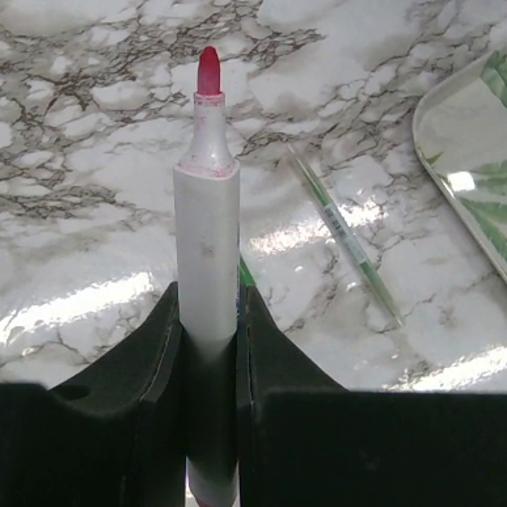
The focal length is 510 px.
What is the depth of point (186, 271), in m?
0.100
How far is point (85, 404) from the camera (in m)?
0.067
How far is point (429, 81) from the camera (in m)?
0.409
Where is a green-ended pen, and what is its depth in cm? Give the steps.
Pixel: (345, 239)
Opposite edges: (289, 145), (397, 323)
Span in the image = sqrt((397 - 289)^2 + (323 - 145)^2) = 208 px
True span: about 15.1 cm
Distance = focal length * true span / span in the image = 510 * 15.1 / 208 = 37.0 cm
